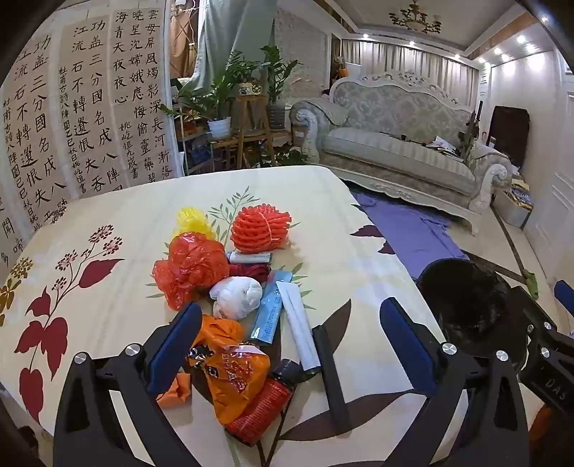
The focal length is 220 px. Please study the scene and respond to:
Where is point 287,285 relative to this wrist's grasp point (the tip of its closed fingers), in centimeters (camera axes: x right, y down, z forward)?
(-0.2, 0.7, 7.8)

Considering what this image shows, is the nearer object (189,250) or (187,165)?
(189,250)

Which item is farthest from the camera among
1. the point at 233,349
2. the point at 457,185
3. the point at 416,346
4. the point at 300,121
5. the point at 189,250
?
the point at 300,121

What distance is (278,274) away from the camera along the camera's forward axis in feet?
0.75

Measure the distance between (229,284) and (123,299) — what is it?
0.14m

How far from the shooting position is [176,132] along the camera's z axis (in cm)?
115.7

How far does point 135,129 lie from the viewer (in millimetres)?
778

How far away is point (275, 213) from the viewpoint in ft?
0.81

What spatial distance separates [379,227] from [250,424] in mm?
1392

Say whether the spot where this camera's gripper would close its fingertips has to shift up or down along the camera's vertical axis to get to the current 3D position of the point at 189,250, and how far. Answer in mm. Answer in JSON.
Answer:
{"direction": "up", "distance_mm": 28}

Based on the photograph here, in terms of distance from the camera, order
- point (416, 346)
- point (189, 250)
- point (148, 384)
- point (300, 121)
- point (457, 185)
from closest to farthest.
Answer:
point (148, 384), point (416, 346), point (189, 250), point (457, 185), point (300, 121)

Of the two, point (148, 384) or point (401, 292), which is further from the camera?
point (401, 292)

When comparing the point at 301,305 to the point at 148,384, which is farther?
the point at 301,305

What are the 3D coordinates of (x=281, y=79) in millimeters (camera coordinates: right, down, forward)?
(-61, -1142, 1250)

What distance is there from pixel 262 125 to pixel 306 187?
3.854 feet

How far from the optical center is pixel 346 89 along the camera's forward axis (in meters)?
1.83

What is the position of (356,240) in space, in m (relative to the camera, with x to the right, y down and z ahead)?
(0.084, -0.002, 0.272)

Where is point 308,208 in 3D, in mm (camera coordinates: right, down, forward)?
(28, -50, 330)

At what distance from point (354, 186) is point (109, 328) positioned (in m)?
1.85

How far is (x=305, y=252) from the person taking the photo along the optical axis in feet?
0.84

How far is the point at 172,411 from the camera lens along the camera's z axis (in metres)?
0.11

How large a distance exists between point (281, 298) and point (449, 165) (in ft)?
5.41

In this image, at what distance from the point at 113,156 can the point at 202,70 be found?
0.86 m

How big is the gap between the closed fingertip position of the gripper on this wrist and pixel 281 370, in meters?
0.06

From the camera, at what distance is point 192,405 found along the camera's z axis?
4.75 inches

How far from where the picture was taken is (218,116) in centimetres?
120.4

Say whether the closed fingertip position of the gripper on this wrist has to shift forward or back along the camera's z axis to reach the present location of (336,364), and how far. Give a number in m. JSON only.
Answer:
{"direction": "forward", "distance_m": 0.023}
